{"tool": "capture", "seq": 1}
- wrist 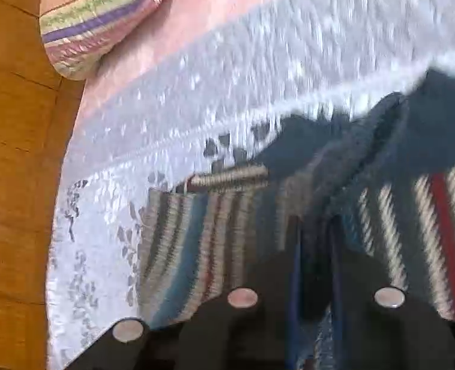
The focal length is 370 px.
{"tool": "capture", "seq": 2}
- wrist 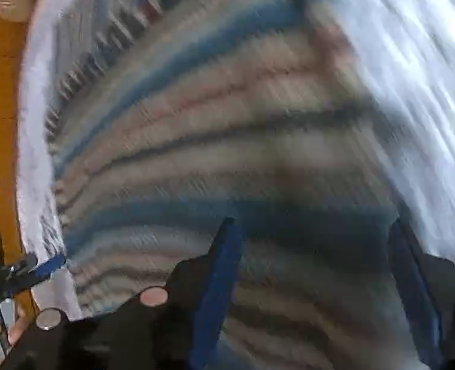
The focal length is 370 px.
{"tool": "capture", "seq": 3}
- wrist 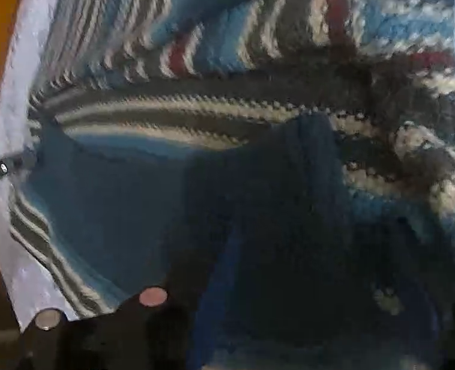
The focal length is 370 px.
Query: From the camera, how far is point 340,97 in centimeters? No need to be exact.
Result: 14 centimetres
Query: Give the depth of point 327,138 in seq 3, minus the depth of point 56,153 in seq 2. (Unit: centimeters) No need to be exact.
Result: -45 centimetres
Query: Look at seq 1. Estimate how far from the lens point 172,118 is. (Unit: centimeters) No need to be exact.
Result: 52 centimetres
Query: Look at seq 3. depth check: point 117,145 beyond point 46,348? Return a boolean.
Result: true
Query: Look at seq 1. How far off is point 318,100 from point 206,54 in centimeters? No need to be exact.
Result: 23 centimetres
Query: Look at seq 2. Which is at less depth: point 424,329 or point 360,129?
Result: point 424,329
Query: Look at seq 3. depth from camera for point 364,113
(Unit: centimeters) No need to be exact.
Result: 13 centimetres
